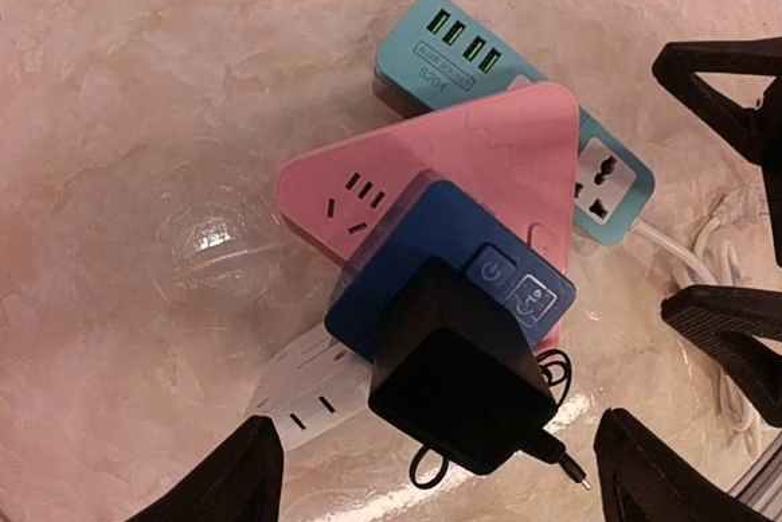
Under 9cm from my fingertips to the blue socket block at (440, 55)? Return a boolean.
Answer:
false
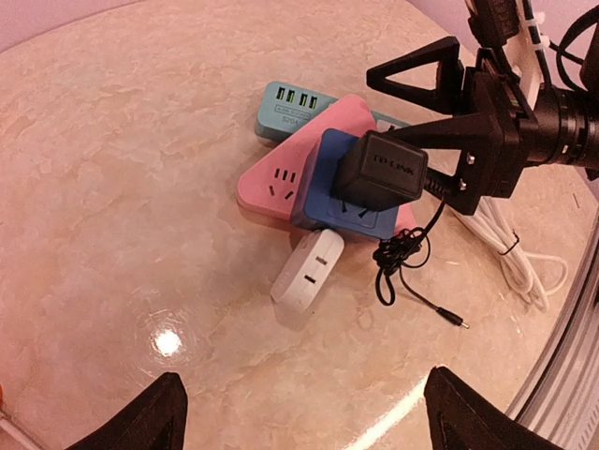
Under 5.5cm from my fingertips to the blue socket block at (316, 210)? Return a boolean.
Answer:
false
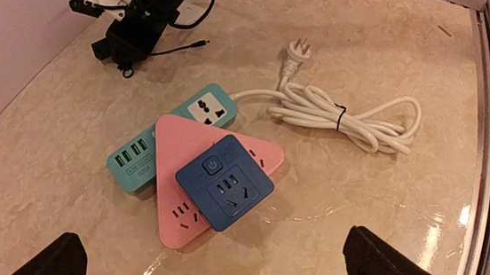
Under 42cm from my fingertips to the teal socket strip at (211, 107)? Return a boolean.
Answer:
true
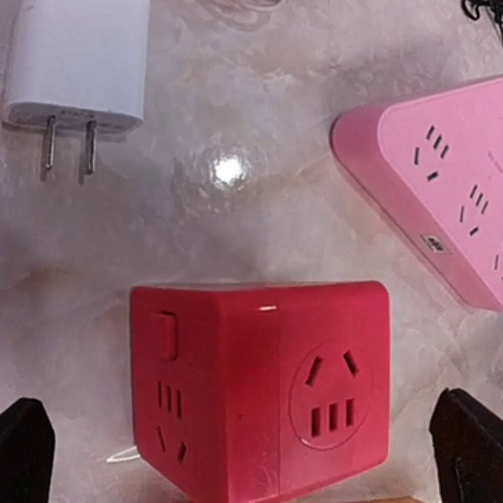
Under 7.3cm from my fingertips to the white charger at (76, 67)? Return a boolean.
Answer:
false
